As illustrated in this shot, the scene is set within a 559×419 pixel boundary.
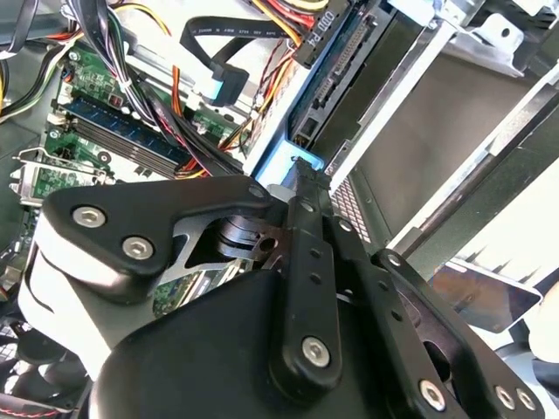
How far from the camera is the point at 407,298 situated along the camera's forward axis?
0.349ft

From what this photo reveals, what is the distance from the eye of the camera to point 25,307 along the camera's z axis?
3.31 inches

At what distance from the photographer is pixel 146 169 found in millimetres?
313

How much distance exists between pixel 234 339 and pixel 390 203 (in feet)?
0.606

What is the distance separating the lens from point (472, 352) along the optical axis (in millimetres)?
89

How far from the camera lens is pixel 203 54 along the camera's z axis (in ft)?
0.394

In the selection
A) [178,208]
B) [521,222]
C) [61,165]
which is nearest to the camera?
[178,208]

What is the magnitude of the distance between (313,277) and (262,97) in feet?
0.549

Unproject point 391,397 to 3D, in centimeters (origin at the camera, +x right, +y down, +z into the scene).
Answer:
(2.2, 3.6, 6.5)

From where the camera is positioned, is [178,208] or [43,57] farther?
[43,57]

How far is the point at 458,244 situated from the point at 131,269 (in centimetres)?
14.6

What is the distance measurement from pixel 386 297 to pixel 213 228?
0.056 metres

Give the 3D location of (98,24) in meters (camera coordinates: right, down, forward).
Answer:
(-0.098, -0.100, 0.186)

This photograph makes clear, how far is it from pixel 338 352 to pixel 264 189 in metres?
0.065

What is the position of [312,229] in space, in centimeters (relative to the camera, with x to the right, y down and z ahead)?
(1.0, 0.6, 10.6)

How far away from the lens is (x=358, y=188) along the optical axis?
275 mm

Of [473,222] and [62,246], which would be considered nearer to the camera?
[62,246]

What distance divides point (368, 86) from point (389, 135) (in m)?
0.141

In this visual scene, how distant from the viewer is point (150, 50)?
0.274 m

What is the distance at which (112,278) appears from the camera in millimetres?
67

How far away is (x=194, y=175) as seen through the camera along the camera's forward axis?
9.83 inches

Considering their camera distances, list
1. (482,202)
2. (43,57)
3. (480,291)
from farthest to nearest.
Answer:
1. (480,291)
2. (43,57)
3. (482,202)

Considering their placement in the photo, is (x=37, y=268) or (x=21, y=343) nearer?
(x=37, y=268)
